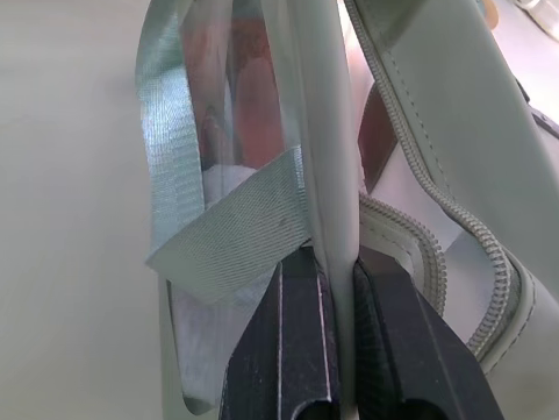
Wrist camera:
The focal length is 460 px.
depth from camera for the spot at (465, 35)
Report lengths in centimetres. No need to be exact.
~12 cm
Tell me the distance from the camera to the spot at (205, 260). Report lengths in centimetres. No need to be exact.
~13 cm
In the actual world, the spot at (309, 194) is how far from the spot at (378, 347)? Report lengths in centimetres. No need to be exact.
~3 cm
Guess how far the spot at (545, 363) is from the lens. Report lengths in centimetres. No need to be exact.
~8 cm
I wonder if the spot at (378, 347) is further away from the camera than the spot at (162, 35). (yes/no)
No
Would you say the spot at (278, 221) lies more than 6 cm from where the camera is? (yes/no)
Yes
